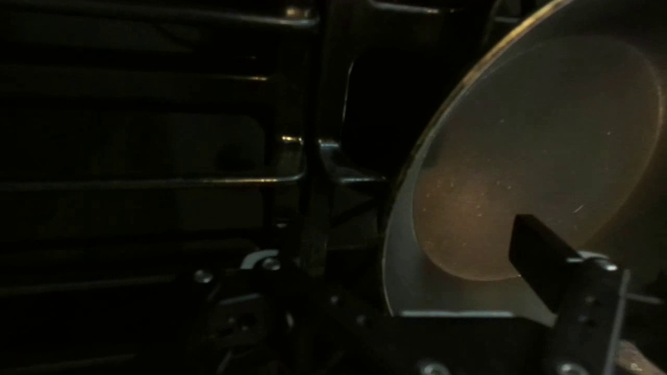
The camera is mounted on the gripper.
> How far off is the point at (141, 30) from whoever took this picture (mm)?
Approximately 155 millimetres.
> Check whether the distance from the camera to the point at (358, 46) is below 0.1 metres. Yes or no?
no
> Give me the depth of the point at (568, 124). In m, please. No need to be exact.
It's about 0.18 metres away.
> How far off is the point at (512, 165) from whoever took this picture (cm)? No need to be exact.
Looks like 19 centimetres.
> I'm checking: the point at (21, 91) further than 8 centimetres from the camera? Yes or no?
yes
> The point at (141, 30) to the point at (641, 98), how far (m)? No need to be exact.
Close to 0.23 metres.
